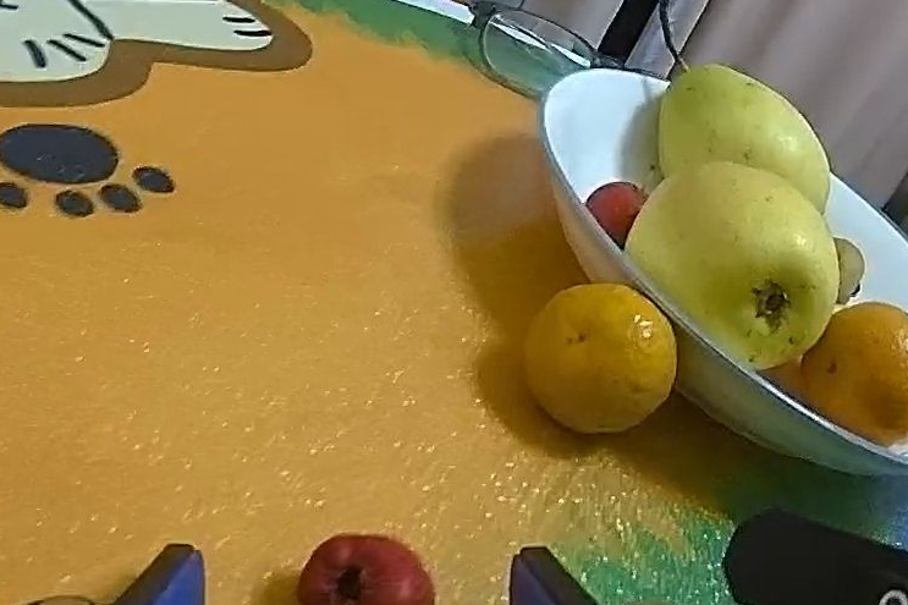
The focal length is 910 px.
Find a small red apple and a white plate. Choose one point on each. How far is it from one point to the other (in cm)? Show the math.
Small red apple: at (366, 592), depth ≈ 16.3 cm
White plate: at (596, 122), depth ≈ 32.8 cm
Gap in the image plane ≈ 15.7 cm
Depth gap = 32.8 - 16.3 = 16.5 cm
Distance = √(gap in the image plane² + depth gap²) = √(15.7² + 16.5²) = 22.8 cm
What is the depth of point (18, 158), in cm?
24.3
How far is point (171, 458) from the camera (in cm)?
19.0
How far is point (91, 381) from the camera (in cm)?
19.7
